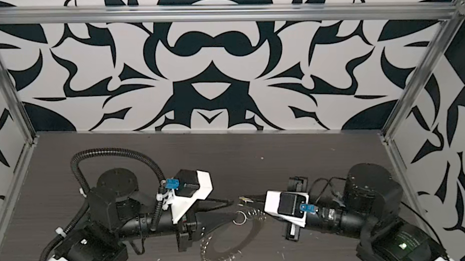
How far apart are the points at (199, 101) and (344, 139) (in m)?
0.50
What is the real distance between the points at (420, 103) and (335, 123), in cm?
24.7
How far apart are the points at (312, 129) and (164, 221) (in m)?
0.84
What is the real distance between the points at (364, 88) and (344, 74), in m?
0.09
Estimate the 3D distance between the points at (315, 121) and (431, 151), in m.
0.34
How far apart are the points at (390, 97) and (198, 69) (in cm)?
60.0
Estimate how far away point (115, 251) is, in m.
0.54
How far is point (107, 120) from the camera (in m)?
1.24
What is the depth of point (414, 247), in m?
0.51
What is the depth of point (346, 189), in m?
0.54
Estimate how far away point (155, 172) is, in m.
0.52
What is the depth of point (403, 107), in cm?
116.8
